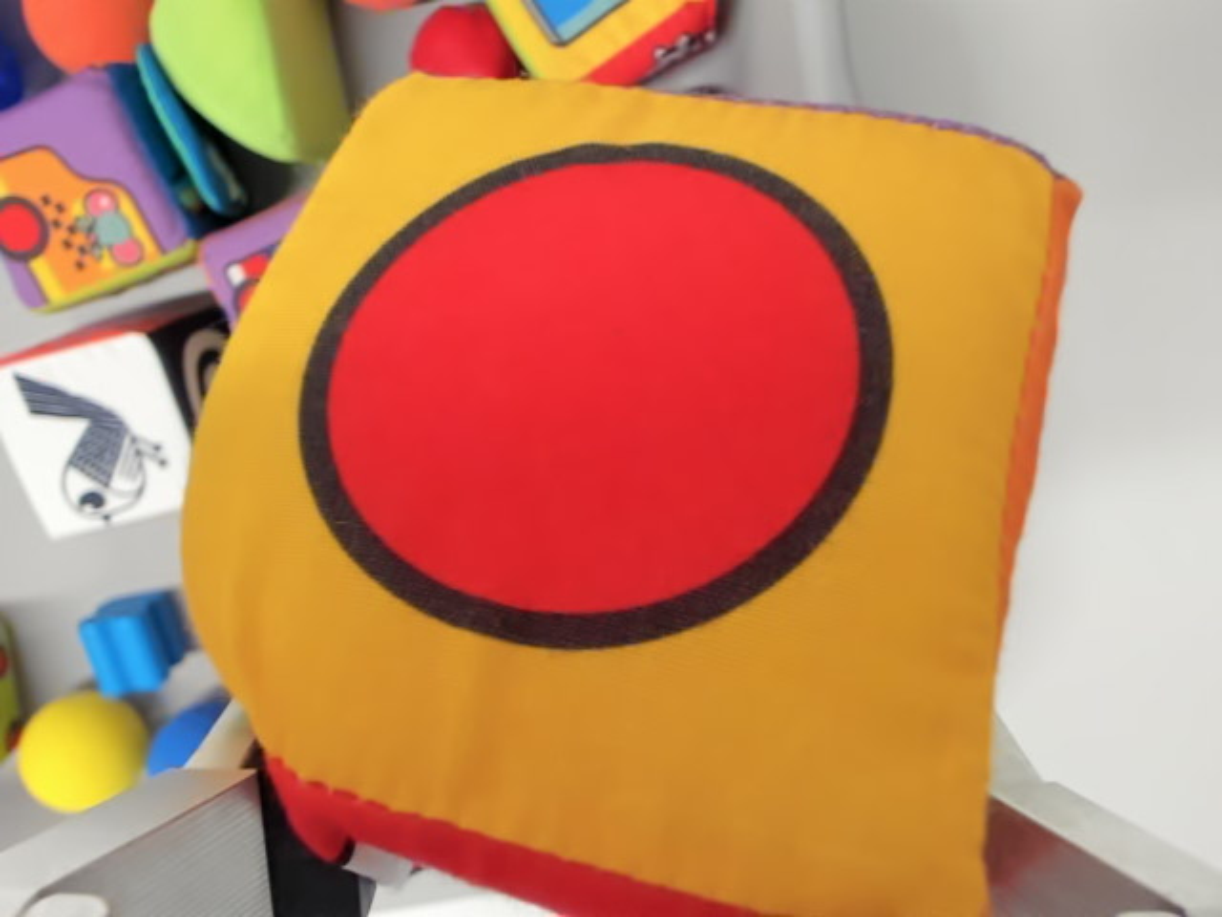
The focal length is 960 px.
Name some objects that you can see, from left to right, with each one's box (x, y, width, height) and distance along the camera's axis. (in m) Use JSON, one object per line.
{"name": "blue ball", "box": [0, 42, 25, 69], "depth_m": 0.425}
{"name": "white cube with bird", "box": [0, 308, 227, 231], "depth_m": 0.413}
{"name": "yellow ball", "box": [17, 692, 132, 120], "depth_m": 0.495}
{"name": "blue plastic block", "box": [80, 590, 109, 107], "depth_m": 0.494}
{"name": "blue ball", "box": [145, 699, 82, 77], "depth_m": 0.497}
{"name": "red ball", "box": [409, 4, 112, 74], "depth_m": 0.402}

